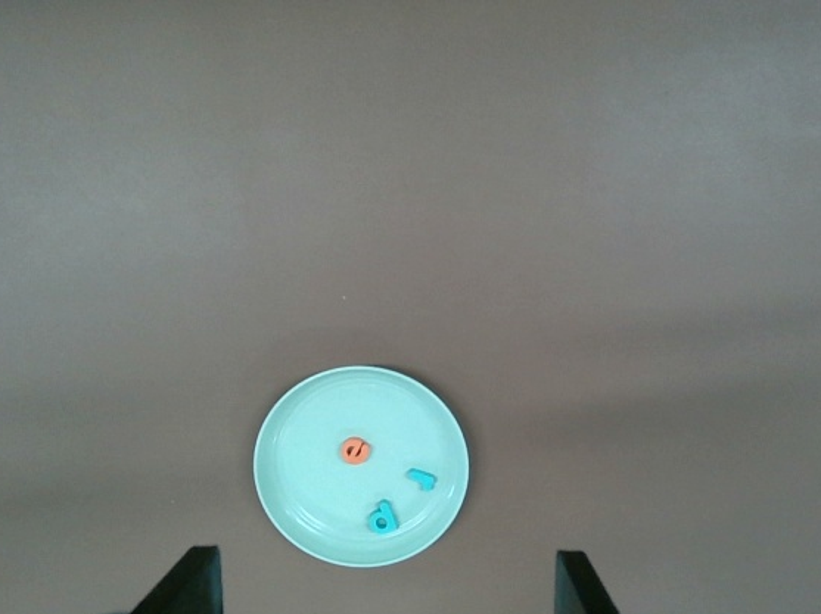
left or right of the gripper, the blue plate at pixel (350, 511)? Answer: left
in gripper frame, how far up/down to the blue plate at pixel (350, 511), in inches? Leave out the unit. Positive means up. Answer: -5.4
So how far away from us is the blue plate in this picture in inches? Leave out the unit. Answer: 21.9
